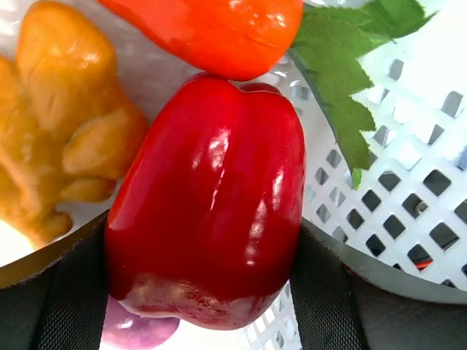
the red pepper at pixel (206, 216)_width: 63 mm
